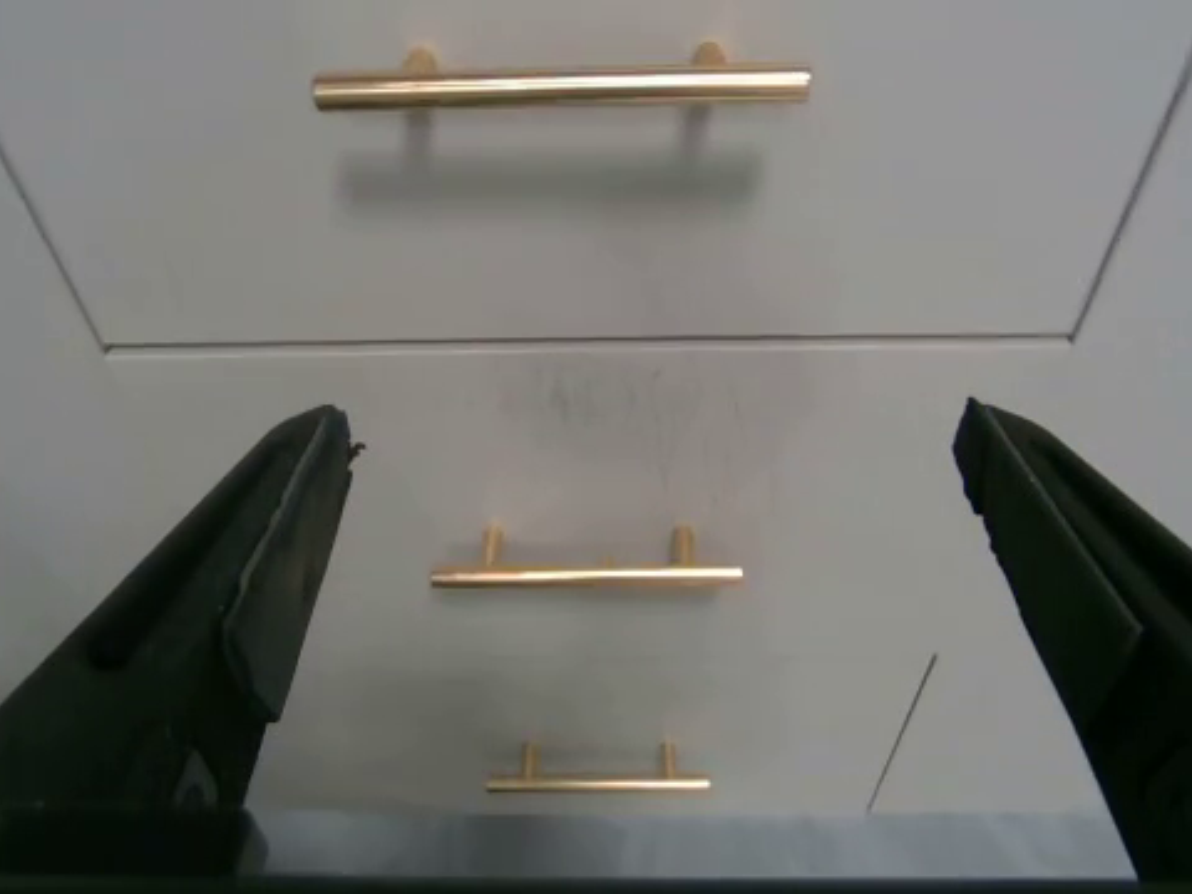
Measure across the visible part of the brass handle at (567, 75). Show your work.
Actual size ≈ 15.4 cm
Opposite edges: (313, 81), (807, 71)
Apparent size = √((807 − 313)² + (81 − 71)²) = 494 px
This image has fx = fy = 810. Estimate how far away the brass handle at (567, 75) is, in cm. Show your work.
Depth = focal length × actual size / apparent size = 810 × 15.4 / 494 = 25.3 cm
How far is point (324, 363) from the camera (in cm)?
36.0
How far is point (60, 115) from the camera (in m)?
0.282
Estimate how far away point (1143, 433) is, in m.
0.415
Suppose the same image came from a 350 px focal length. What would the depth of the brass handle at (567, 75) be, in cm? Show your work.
Depth = focal length × actual size / apparent size = 350 × 15.4 / 494 = 10.9 cm
